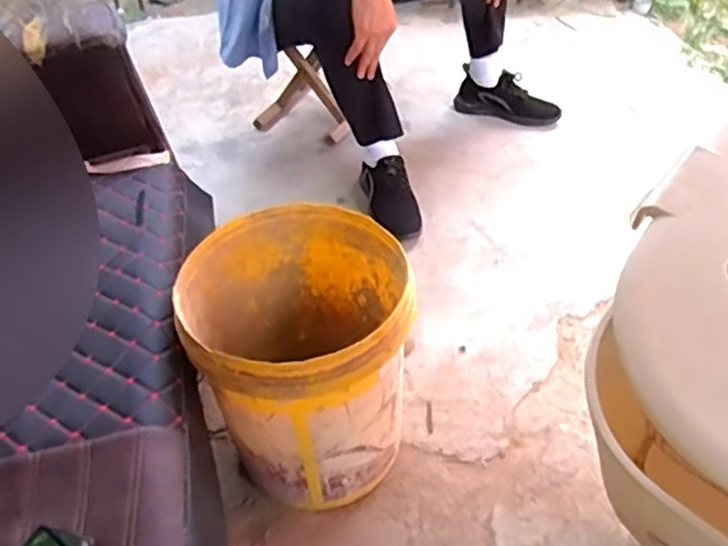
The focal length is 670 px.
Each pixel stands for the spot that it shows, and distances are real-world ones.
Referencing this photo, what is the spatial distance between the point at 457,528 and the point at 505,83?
118.0cm

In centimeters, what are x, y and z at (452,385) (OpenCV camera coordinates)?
(15.5, 19.5, 115.8)

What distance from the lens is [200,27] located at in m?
2.429

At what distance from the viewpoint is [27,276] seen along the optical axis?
59.51 inches

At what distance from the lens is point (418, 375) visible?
1.176m

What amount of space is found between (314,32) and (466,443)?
0.850m

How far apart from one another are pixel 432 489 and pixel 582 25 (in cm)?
177.7

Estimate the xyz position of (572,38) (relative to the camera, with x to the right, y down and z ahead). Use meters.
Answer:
(0.676, -0.762, 2.165)

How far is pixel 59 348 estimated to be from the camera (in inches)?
63.61

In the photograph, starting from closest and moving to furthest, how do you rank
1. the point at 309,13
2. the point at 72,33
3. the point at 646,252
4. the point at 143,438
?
the point at 646,252
the point at 143,438
the point at 72,33
the point at 309,13

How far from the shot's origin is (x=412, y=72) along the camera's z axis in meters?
2.007

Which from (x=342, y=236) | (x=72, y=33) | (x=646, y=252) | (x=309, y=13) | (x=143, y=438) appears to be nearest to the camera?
(x=646, y=252)

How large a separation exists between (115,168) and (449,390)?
0.692m

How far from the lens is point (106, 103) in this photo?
113.9 cm

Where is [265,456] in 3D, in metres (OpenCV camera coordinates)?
(-0.136, 0.254, 0.921)

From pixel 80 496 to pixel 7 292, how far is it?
0.977 m

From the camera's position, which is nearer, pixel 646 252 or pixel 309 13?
pixel 646 252

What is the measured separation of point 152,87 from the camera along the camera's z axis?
6.919ft

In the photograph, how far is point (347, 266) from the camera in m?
1.027

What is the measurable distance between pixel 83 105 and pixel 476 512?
0.922m

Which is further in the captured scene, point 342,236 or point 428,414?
point 428,414

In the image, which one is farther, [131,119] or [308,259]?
[131,119]

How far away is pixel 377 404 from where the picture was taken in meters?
0.890
